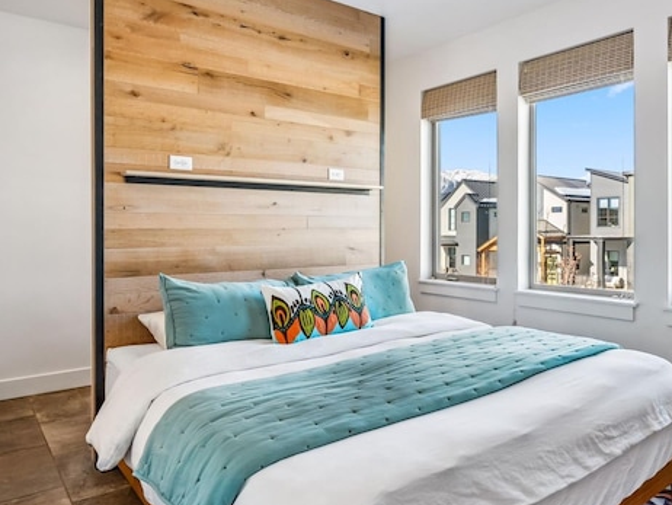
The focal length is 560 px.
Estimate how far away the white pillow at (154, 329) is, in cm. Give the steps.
Opposite edges: (160, 310), (160, 347)
True size: about 18.2 cm
Size in the image = 347 - 310 = 37 px
Distance from the camera = focal length * true size / size in the image = 560 * 18.2 / 37 = 275.5 cm
